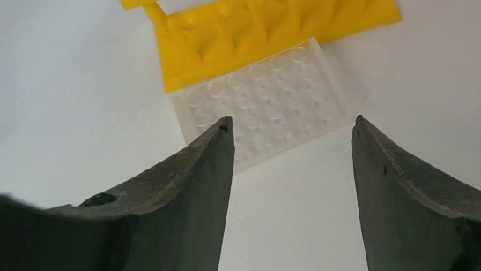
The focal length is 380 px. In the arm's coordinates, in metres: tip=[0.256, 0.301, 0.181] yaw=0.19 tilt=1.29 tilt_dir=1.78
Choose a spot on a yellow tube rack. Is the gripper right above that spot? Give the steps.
Yellow tube rack: pixel (331, 2)
Spot straight below the gripper: (310, 186)
Gap right in the image ≈ 0.024 m
Gap up in the image ≈ 0.166 m
Image right, in the arm's axes = (cos(yaw), sin(yaw)) = (cos(0.19), sin(0.19)) = (0.982, 0.189)
Image up, in the arm's axes = (-sin(yaw), cos(yaw)) = (-0.189, 0.982)
Move = gap right × image right + gap up × image up = 0.024 × (0.982, 0.189) + 0.166 × (-0.189, 0.982) = (-0.008, 0.168) m
Goal = tip + move = (0.256, 0.301) + (-0.008, 0.168) = (0.248, 0.469) m
Length of the move = √((-0.008)² + 0.168²) = 0.168 m
Lined up (within 0.02 m)? 0.168 ≥ 0.02, so no
